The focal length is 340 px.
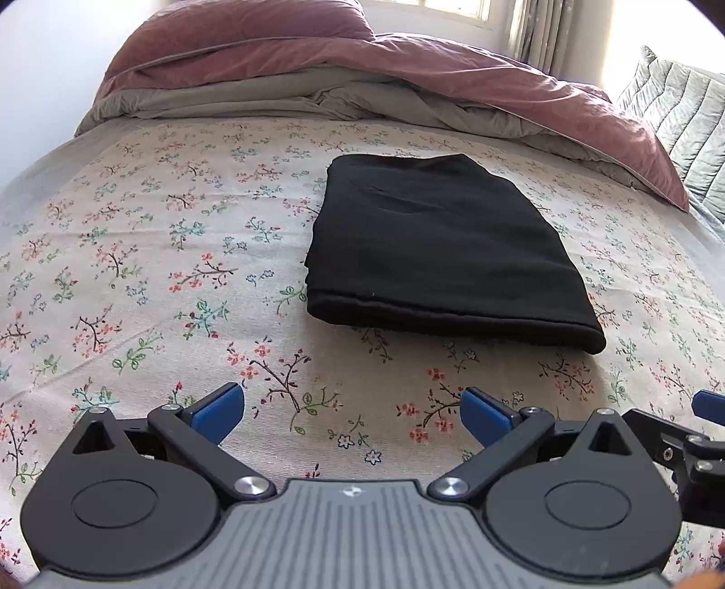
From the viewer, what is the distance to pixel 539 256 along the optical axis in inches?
10.38

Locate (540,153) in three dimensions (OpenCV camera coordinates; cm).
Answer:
(37.9, -31.8, 57.4)

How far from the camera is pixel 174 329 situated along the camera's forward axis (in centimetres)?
20.2

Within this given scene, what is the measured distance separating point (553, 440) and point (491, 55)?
30.14 inches

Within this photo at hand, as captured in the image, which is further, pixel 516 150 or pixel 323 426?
pixel 516 150

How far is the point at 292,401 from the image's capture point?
18.2 centimetres

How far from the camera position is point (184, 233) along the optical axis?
268 millimetres

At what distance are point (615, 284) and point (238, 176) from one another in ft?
1.407

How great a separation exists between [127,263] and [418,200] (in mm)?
264

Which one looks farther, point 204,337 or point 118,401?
point 204,337

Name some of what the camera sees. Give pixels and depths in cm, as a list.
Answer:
- black pants (434, 244): 25.2 cm
- pink blanket (408, 59): 49.3 cm

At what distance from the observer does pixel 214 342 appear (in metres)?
0.201

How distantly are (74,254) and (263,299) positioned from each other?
21.0cm

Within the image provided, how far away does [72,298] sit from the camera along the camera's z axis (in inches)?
8.05

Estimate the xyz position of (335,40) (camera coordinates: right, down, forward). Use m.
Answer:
(-0.041, -0.497, 0.484)

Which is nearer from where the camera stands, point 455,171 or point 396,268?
point 396,268

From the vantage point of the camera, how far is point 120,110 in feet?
1.794

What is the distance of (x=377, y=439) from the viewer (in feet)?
0.565
